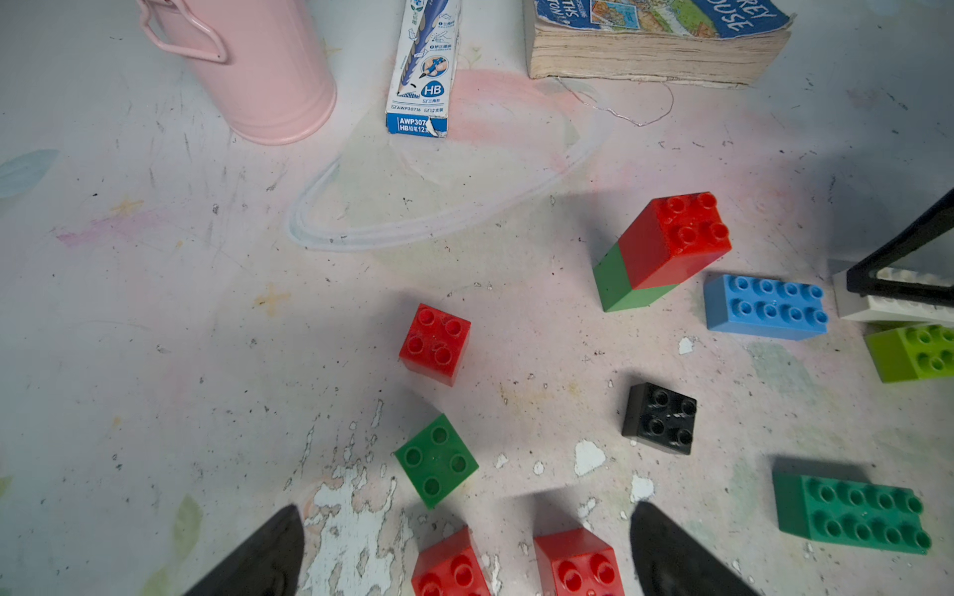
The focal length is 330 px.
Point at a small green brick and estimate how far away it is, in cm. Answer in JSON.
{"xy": [435, 458], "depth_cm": 17.1}
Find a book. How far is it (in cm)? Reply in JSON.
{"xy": [703, 42], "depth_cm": 26.1}
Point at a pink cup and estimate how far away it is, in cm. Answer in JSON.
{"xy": [250, 46], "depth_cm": 20.6}
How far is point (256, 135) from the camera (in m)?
0.262
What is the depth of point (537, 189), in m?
0.262
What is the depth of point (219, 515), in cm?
19.8
